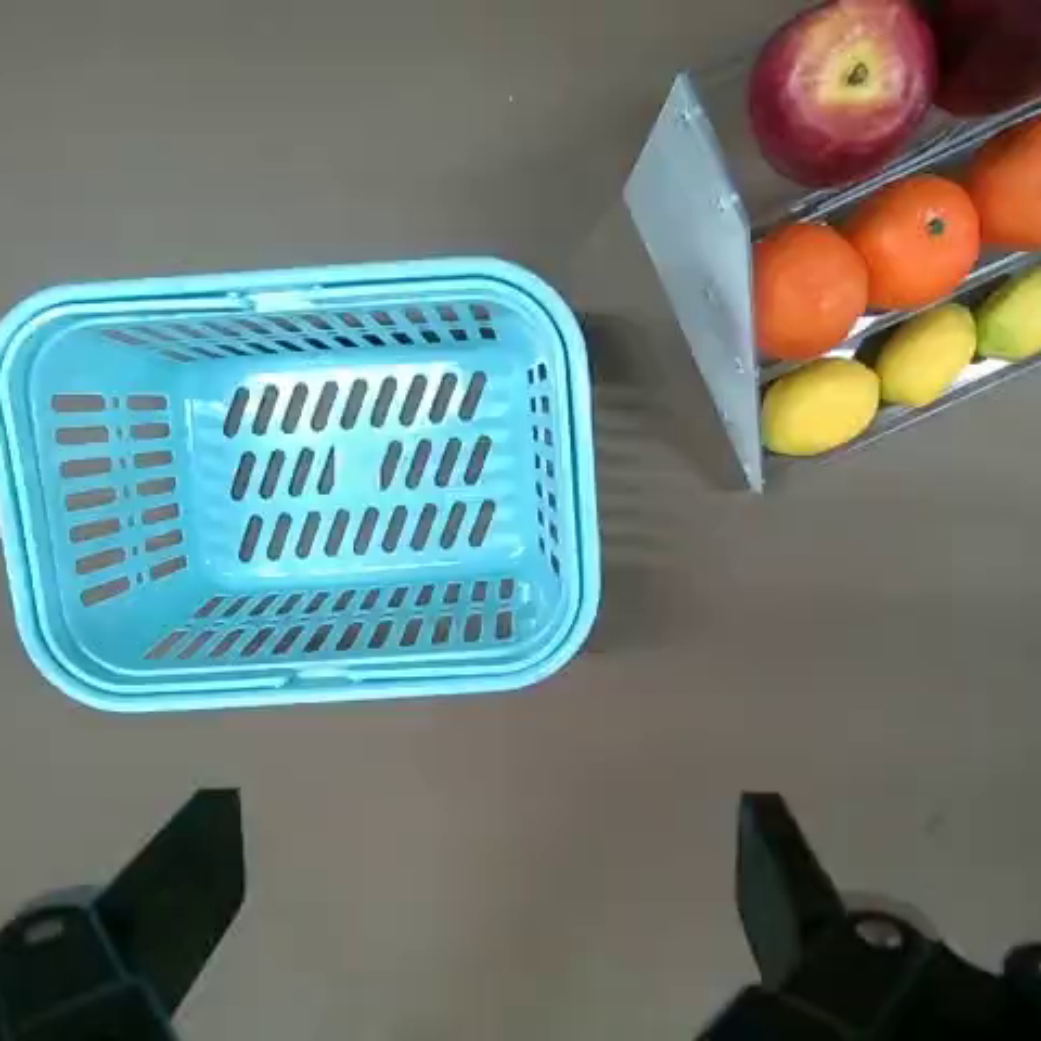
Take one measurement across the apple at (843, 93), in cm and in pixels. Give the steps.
Actual size ≈ 7.7 cm
Opposite edges: (749, 93), (933, 93)
Size in pixels = 933 - 749 = 184 px
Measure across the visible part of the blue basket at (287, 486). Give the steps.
Actual size ≈ 23.0 cm
Opposite edges: (277, 273), (303, 701)
Size in pixels = sqrt((303 - 277)^2 + (701 - 273)^2) = 429 px
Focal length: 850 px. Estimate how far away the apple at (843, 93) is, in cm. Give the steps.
Distance from the camera = focal length * actual size / size in pixels = 850 * 7.7 / 184 = 35.6 cm
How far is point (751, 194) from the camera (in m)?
0.516
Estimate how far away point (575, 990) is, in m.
0.693
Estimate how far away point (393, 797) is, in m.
0.665
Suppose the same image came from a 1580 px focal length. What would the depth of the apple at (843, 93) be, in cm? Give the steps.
Distance from the camera = focal length * actual size / size in pixels = 1580 * 7.7 / 184 = 66.1 cm
